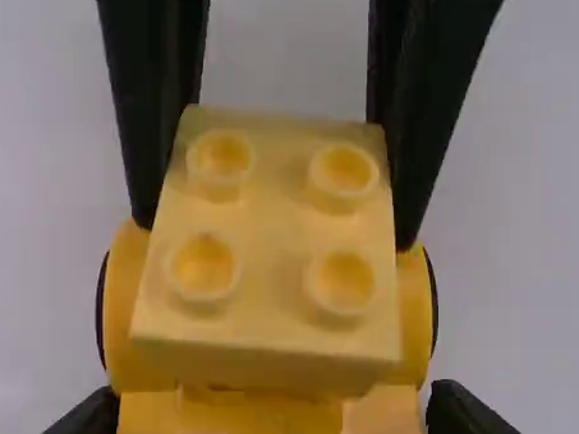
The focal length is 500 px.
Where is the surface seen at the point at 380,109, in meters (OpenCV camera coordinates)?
(0.016, -0.019, 0.087)

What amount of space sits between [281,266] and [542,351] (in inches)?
3.05

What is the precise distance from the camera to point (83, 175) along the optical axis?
139 mm

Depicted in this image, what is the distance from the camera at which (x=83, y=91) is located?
0.158m

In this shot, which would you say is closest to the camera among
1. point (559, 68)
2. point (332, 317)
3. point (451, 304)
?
point (332, 317)

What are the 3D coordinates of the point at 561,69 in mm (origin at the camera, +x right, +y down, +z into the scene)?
(88, -48, 164)

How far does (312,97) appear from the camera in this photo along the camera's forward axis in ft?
0.513

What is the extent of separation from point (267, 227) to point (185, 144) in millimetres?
19

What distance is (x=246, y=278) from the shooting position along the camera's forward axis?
64 mm

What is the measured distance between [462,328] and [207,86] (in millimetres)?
104

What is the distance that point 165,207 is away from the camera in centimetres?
6.9

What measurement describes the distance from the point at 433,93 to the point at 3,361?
0.105m

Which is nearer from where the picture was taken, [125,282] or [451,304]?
[125,282]

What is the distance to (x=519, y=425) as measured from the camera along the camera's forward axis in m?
0.102

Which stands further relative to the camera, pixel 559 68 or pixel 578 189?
pixel 559 68

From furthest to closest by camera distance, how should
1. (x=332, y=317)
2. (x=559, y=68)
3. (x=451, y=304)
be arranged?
1. (x=559, y=68)
2. (x=451, y=304)
3. (x=332, y=317)

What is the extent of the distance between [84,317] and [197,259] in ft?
0.207

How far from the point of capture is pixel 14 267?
122 mm

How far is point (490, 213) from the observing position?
0.132 meters

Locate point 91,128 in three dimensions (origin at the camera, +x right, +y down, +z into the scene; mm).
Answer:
(-60, -27, 149)

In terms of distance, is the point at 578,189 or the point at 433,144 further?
the point at 578,189

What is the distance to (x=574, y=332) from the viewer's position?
0.114 metres

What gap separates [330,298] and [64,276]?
84 millimetres
